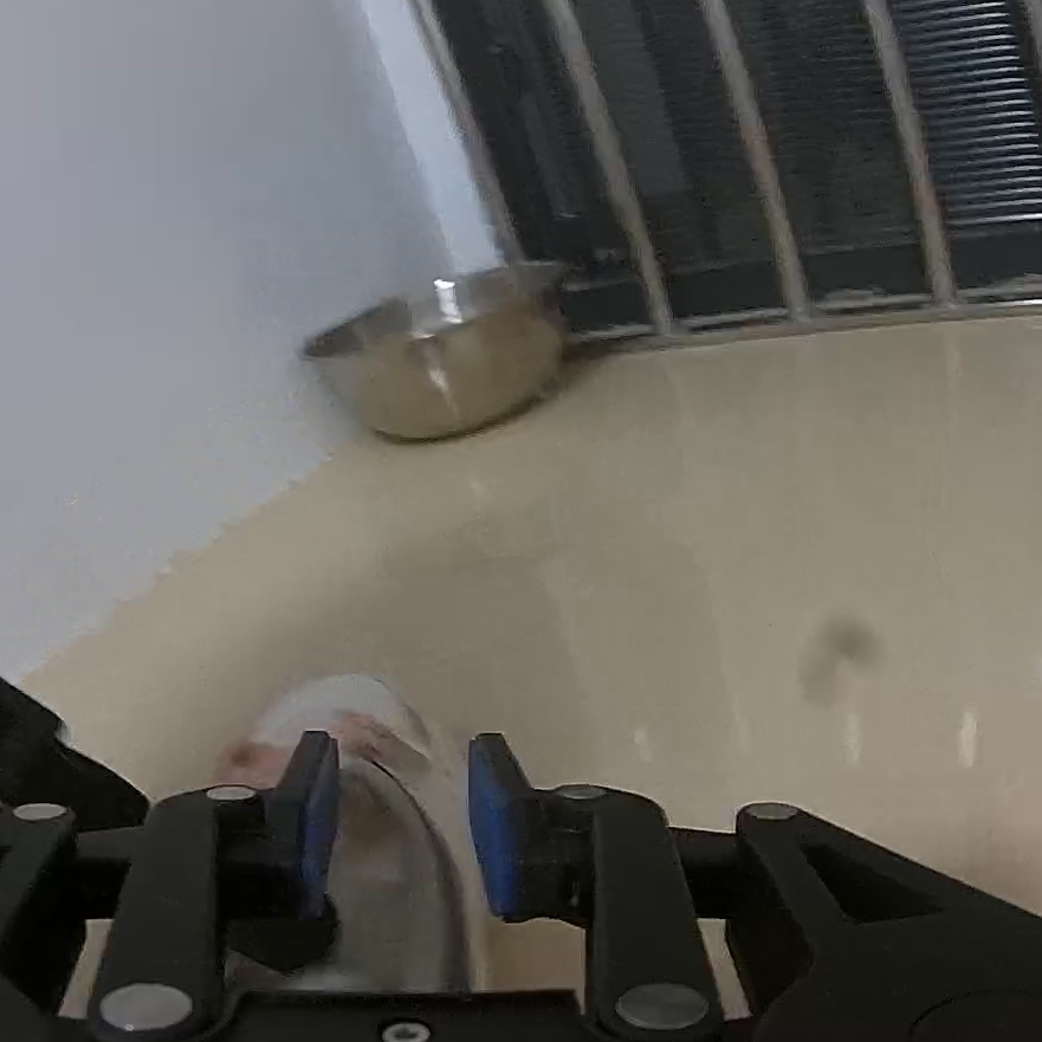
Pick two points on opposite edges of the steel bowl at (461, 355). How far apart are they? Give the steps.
Real span ≈ 18.7 cm
Edge pixels: (345, 401), (558, 311)
Apparent span = sqrt((558 - 345)^2 + (401 - 311)^2) = 231 px
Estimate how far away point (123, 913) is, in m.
0.066
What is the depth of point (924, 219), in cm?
55.5
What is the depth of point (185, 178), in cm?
64.6
